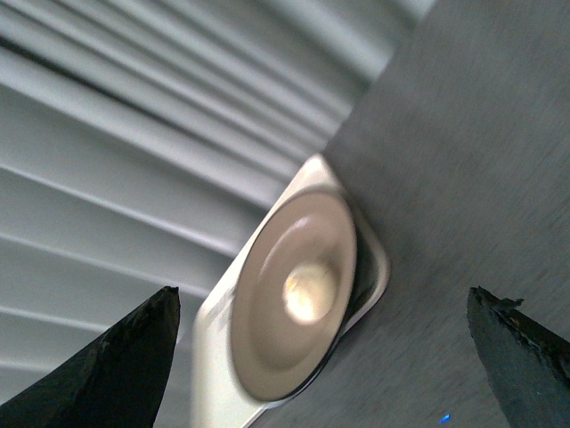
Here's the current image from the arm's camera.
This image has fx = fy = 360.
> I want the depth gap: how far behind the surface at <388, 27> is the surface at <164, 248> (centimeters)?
The gap is 14.2 cm.
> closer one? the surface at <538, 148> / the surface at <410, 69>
The surface at <538, 148> is closest.
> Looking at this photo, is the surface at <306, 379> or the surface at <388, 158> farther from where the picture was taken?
Looks like the surface at <388, 158>.
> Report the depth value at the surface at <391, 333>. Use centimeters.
About 30.0 cm.
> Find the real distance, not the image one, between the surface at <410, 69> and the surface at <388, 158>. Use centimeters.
I get 12.6 cm.
